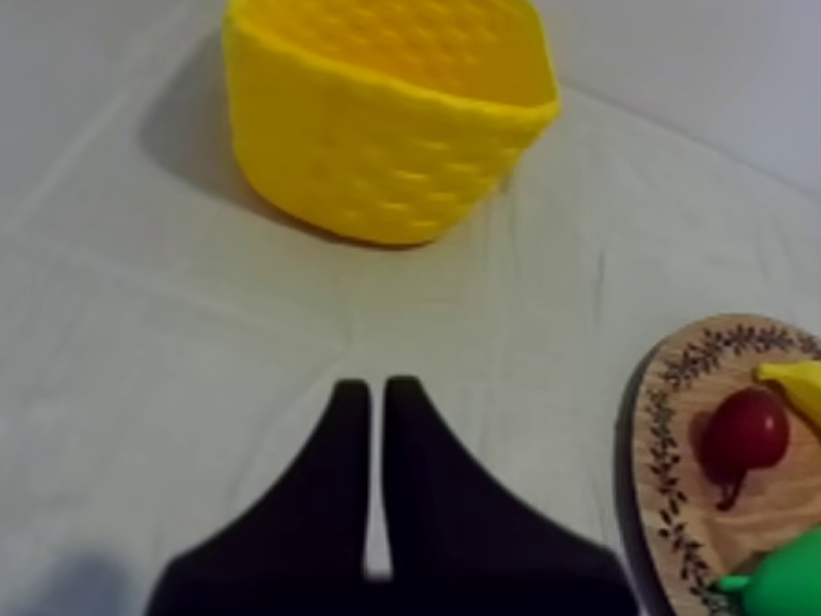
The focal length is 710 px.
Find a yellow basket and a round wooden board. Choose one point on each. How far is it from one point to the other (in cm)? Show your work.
Yellow basket: at (395, 139), depth: about 35.9 cm
Round wooden board: at (706, 541), depth: about 32.0 cm
Gap across the image: about 26.5 cm
Depth gap = 35.9 - 32.0 = 3.9 cm
Total distance = sqrt(gap across the image^2 + depth gap^2) = sqrt(26.5^2 + 3.9^2) = 26.8 cm
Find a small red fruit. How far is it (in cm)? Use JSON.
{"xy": [745, 439], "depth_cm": 33.9}
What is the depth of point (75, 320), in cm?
33.8
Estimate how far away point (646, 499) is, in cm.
32.7
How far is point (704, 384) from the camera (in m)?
0.41
